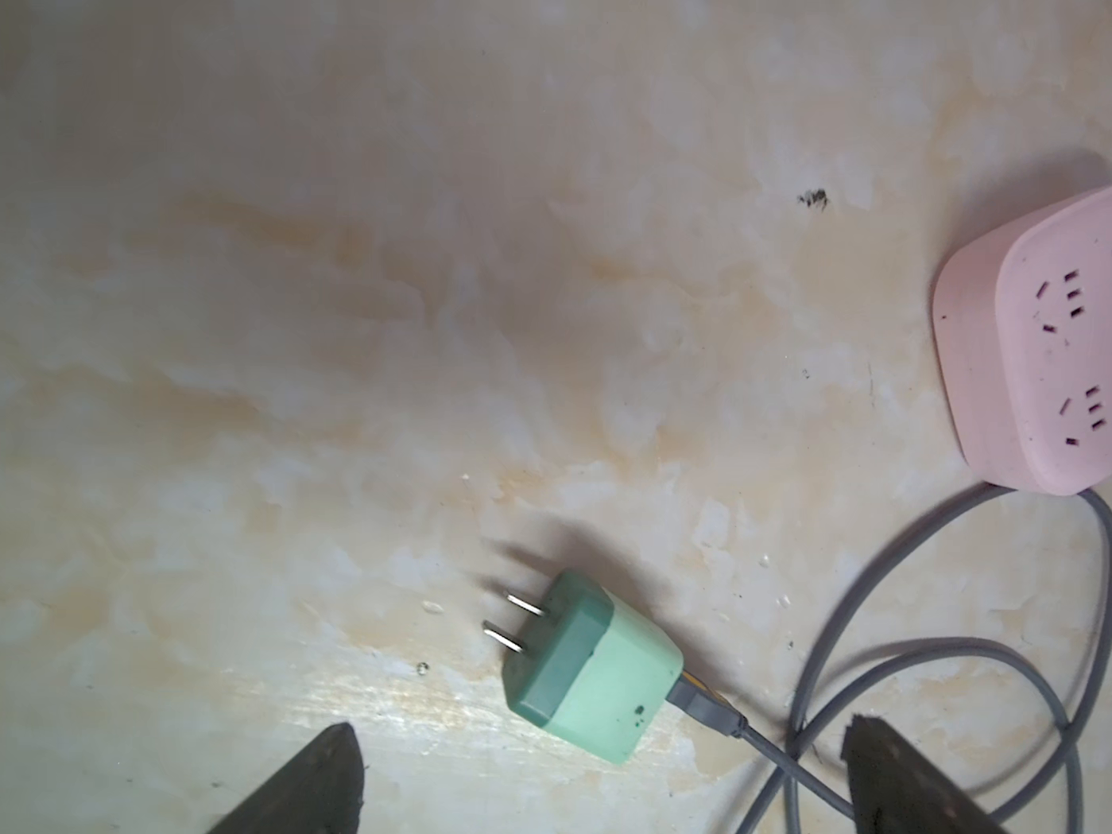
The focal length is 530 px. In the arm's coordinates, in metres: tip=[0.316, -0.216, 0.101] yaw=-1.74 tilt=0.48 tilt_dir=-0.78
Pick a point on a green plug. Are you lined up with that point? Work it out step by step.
Green plug: at (593, 663)
Spot straight below the gripper: (522, 594)
Gap right in the picture ≈ 0.017 m
Gap up in the picture ≈ -0.013 m
Picture right, in the arm's axes = (cos(yaw), sin(yaw)) = (cos(-1.74), sin(-1.74)) = (-0.168, -0.986)
Picture up, in the arm's axes = (-sin(yaw), cos(yaw)) = (0.986, -0.168)
Move = gap right × picture right + gap up × picture up = 0.017 × (-0.168, -0.986) + (-0.013) × (0.986, -0.168) = (-0.016, -0.015) m
Goal = tip + move = (0.316, -0.216) + (-0.016, -0.015) = (0.300, -0.231) m
Length of the move = √((-0.016)² + (-0.015)²) = 0.022 m
Lined up (within 0.02 m)? 0.022 ≥ 0.02, so no
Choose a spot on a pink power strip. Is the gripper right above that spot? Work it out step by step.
Pink power strip: at (1064, 305)
Spot straight below the gripper: (522, 594)
Gap right in the picture ≈ 0.189 m
Gap up in the picture ≈ 0.092 m
Picture right, in the arm's axes = (cos(yaw), sin(yaw)) = (cos(-1.74), sin(-1.74)) = (-0.168, -0.986)
Picture up, in the arm's axes = (-sin(yaw), cos(yaw)) = (0.986, -0.168)
Move = gap right × picture right + gap up × picture up = 0.189 × (-0.168, -0.986) + 0.092 × (0.986, -0.168) = (0.059, -0.202) m
Goal = tip + move = (0.316, -0.216) + (0.059, -0.202) = (0.375, -0.418) m
Length of the move = √(0.059² + (-0.202)²) = 0.210 m
Lined up (within 0.02 m)? 0.210 ≥ 0.02, so no
